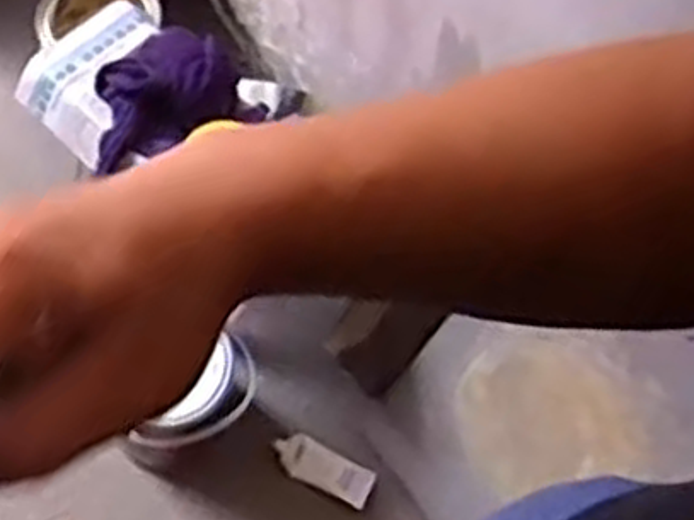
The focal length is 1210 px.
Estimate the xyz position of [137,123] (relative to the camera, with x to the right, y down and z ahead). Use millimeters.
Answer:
(-237, -155, 1349)

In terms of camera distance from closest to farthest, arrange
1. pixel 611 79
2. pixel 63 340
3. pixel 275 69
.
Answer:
1. pixel 63 340
2. pixel 611 79
3. pixel 275 69

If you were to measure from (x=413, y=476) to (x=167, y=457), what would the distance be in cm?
28.7

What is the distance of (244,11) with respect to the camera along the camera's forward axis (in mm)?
1629

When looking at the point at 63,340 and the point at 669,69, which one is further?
the point at 669,69

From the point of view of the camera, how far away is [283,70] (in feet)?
5.342

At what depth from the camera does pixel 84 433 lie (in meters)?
0.312

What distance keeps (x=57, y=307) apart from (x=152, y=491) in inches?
44.50

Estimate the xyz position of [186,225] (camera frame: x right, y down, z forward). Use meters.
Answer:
(-0.043, -0.009, 0.323)

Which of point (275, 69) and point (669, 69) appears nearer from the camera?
point (669, 69)

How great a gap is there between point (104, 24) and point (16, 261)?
116.8cm

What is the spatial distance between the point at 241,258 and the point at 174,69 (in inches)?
41.26

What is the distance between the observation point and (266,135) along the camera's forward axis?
1.159ft

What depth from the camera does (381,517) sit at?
1.437 metres

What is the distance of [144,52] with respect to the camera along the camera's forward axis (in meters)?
1.382

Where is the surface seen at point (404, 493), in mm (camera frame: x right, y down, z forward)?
(66, 274, 1444)

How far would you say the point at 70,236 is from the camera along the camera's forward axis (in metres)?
0.301

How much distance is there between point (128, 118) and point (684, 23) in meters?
0.638

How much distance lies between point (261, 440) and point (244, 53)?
1.860 feet

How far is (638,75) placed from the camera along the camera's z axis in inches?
15.25

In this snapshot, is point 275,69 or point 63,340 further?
point 275,69

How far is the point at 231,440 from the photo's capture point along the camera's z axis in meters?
1.433

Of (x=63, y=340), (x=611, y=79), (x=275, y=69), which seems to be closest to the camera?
(x=63, y=340)
